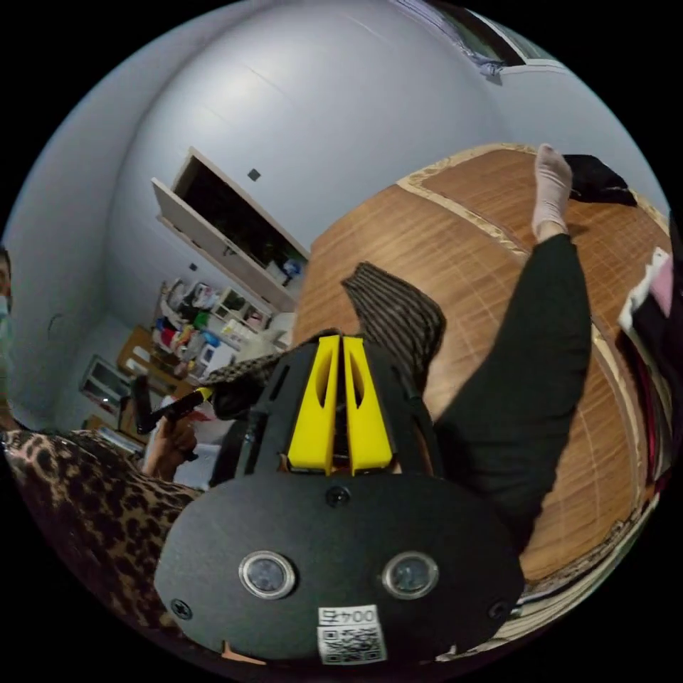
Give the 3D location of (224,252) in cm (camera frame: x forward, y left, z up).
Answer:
(162.4, 115.8, 92.0)

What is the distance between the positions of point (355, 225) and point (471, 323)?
979 millimetres

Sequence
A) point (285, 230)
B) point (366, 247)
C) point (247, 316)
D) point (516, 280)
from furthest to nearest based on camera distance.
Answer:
point (247, 316), point (285, 230), point (366, 247), point (516, 280)

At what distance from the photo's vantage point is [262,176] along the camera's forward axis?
1.469 meters

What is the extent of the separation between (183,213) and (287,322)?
1797mm

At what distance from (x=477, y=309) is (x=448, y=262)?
0.177 metres

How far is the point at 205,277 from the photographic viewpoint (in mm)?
2410

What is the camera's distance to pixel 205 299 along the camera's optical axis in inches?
91.74

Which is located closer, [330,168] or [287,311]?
[330,168]

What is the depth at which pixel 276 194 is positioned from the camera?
1621 millimetres

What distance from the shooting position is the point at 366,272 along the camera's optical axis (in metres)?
0.656

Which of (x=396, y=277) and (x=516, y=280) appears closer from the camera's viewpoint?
(x=516, y=280)

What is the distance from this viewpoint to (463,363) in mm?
312

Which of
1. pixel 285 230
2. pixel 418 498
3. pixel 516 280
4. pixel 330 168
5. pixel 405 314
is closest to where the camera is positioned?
pixel 418 498

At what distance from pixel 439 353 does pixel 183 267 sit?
338.3 centimetres

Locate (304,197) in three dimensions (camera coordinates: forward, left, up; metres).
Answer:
(1.647, 0.380, 1.483)

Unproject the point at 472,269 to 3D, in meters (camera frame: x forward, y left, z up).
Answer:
(0.383, -0.298, 0.176)

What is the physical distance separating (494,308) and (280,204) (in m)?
2.177

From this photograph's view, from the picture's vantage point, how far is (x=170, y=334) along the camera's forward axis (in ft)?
7.865

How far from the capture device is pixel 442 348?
0.352 metres

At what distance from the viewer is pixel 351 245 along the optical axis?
35.64 inches

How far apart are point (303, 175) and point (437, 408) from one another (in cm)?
215.8

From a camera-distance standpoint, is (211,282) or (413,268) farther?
(211,282)
